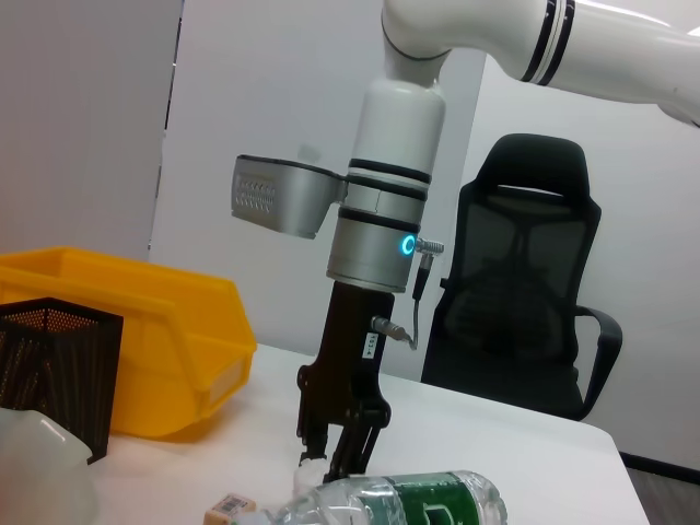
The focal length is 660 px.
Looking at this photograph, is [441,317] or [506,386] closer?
[506,386]

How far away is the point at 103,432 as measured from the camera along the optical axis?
494mm

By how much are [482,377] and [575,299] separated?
0.477 meters

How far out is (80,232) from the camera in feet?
2.495

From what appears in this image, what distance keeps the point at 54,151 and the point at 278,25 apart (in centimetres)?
32.1

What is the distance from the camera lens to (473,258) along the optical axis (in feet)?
7.608

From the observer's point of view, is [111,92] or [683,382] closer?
[111,92]

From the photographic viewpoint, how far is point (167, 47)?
0.846 m

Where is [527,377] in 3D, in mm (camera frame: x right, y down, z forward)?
(574, 350, 2076)

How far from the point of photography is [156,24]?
2.673 ft

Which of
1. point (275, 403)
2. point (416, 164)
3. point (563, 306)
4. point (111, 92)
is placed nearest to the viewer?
point (416, 164)

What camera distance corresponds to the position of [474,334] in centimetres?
228.4

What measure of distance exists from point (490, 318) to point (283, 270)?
1517 millimetres

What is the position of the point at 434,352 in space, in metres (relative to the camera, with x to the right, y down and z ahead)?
(0.302, 0.288, 2.186)

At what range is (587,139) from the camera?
2372mm

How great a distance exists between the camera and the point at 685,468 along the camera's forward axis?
8.272ft

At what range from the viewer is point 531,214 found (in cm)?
229.9

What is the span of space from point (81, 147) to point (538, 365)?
182.3 centimetres

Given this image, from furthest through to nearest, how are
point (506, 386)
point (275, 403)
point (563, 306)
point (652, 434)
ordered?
point (652, 434)
point (563, 306)
point (506, 386)
point (275, 403)

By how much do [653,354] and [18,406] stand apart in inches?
96.62

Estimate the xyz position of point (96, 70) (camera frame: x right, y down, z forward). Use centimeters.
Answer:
(-26.5, -21.1, 72.7)

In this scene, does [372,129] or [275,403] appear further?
[275,403]

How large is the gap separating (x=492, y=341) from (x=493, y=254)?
0.989 ft
